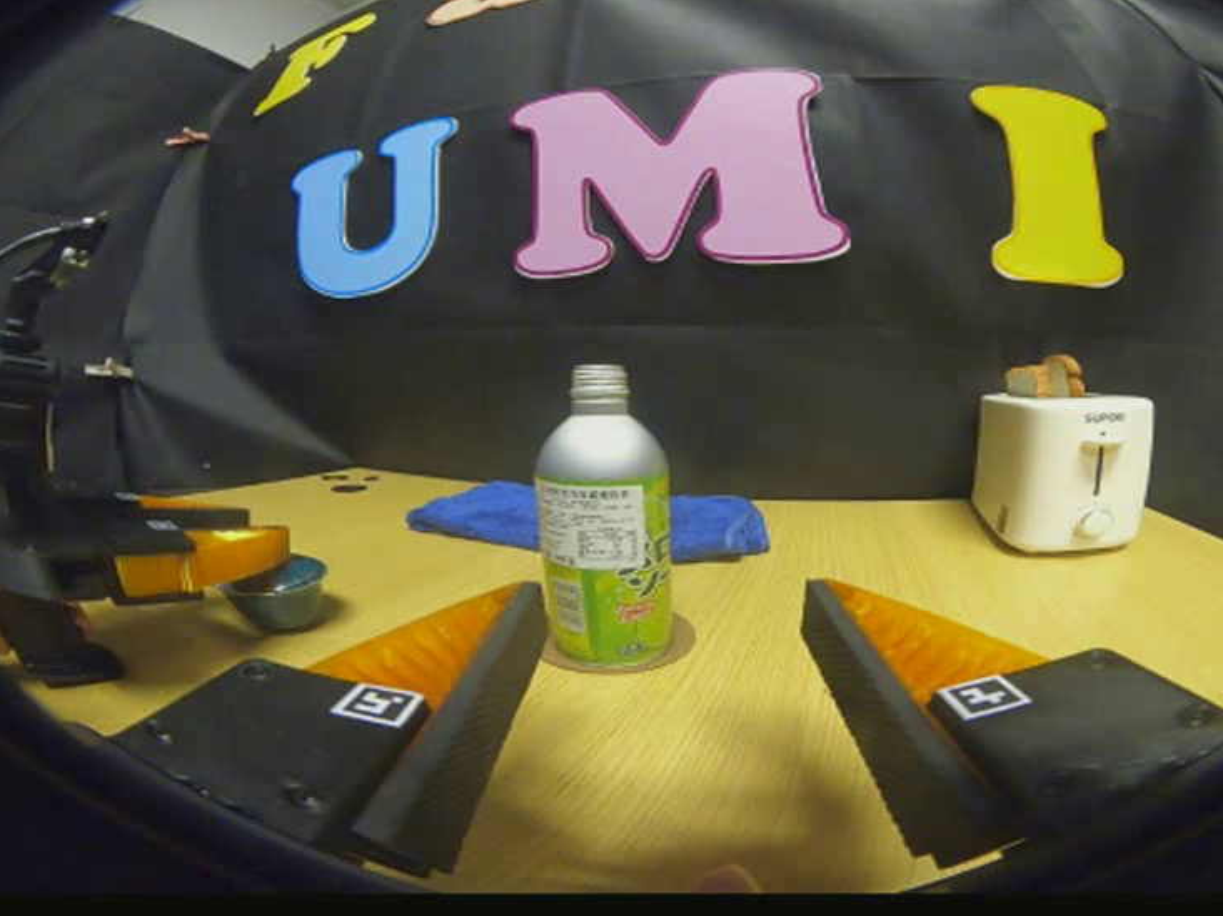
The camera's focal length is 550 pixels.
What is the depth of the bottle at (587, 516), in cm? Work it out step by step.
Physical size ≈ 6.0 cm
Edge pixels: (540, 518), (668, 514)
Size in pixels = sqrt((668 - 540)^2 + (518 - 514)^2) = 128 px
Depth = focal length * physical size / size in pixels = 550 * 6.0 / 128 = 25.8 cm
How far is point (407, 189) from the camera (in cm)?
64.2
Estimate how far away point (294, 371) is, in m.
0.732
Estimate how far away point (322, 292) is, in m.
0.702
